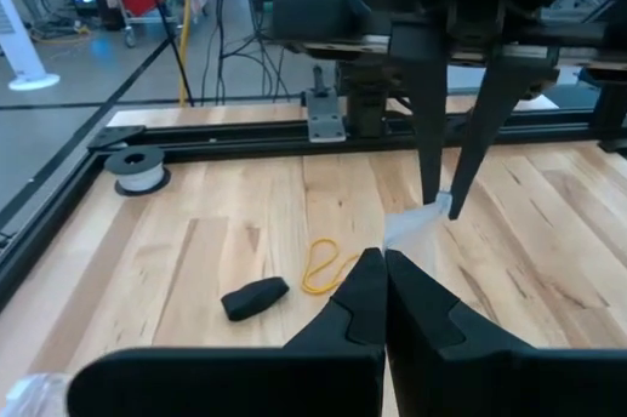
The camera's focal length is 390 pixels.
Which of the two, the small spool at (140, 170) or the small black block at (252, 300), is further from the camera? Of the pair the small spool at (140, 170) and the small black block at (252, 300), the one farther out is the small spool.
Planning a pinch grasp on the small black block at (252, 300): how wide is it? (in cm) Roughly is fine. The small black block at (252, 300) is roughly 3 cm across.
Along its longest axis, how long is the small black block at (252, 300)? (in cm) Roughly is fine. The actual length of the small black block at (252, 300) is close to 5 cm.
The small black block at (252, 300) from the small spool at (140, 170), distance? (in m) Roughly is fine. The small black block at (252, 300) and the small spool at (140, 170) are 0.25 m apart.
